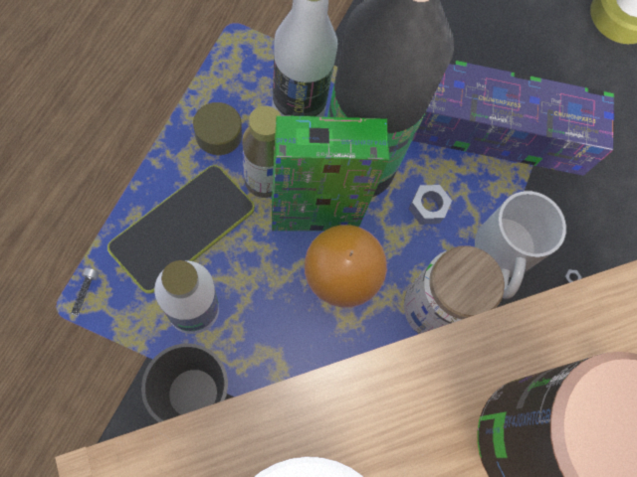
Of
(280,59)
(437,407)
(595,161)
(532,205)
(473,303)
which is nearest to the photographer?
(437,407)

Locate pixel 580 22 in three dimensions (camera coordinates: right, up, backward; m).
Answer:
(0.340, 0.280, -0.824)

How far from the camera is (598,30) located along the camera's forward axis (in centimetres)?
82.3

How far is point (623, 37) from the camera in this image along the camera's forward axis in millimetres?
804

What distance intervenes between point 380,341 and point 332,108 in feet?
0.797

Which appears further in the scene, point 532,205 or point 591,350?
point 532,205

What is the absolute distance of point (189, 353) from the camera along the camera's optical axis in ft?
1.931

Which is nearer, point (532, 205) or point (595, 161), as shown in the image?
point (532, 205)

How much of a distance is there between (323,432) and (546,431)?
0.442 feet

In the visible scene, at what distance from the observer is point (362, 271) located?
61.3 centimetres

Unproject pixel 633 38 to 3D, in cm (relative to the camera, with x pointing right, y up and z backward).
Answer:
(39.9, 25.4, -80.4)

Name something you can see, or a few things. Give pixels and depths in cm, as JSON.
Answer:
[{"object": "bolt", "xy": [83, 292], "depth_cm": 64.5}, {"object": "jar", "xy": [454, 288], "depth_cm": 57.1}, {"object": "phone", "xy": [181, 227], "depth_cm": 67.9}, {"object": "box", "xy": [325, 170], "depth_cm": 55.0}]

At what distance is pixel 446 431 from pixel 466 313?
7.96 inches

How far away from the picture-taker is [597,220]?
2.412 ft

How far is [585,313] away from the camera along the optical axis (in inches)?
16.03

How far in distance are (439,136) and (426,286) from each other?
21.2 cm

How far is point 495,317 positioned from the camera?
0.401m

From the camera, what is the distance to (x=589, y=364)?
0.285 metres
